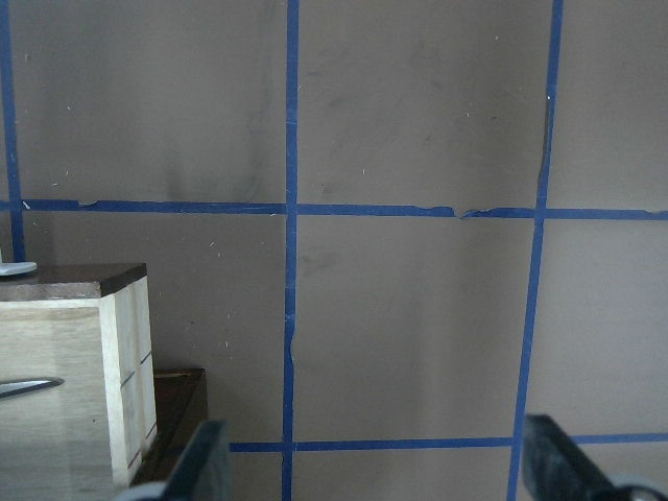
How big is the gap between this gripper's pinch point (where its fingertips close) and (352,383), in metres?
0.33

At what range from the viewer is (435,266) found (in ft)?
1.53

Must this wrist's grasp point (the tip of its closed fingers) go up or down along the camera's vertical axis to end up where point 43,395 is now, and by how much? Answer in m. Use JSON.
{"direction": "down", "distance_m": 0.041}

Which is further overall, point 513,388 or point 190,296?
point 513,388

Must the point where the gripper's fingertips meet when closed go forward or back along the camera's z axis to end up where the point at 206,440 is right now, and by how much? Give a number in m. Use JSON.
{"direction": "back", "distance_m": 0.030}

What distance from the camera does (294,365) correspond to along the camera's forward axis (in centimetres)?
47.3

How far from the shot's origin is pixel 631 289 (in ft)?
1.59

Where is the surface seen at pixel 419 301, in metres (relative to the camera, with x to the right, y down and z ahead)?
(0.081, 0.047, 0.471)

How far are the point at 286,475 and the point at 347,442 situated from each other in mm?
71

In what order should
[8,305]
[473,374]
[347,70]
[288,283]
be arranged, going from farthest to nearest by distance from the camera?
[473,374] → [288,283] → [347,70] → [8,305]

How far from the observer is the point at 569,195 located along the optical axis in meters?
0.46

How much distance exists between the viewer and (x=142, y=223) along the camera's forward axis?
0.44 m

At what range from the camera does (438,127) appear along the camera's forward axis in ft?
1.45

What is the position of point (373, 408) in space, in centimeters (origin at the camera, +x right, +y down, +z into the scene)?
(3.8, 15.7, 48.7)

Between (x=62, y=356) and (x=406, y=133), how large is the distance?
329 mm

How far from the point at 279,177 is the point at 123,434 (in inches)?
9.63

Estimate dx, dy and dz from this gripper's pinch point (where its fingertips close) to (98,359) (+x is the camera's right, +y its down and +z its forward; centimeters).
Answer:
(-17.5, 1.6, 17.3)

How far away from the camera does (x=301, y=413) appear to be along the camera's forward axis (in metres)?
0.48

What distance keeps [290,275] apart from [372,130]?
153 mm

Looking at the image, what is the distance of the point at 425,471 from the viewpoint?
1.651ft

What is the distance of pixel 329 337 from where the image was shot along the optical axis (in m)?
0.47

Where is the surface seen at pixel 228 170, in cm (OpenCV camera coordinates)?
(-9.6, -7.4, 43.6)

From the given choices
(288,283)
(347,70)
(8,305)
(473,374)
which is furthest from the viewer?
(473,374)

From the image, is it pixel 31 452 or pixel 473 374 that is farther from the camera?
pixel 473 374

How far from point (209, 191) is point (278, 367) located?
181 millimetres

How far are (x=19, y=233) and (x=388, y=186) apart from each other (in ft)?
1.10
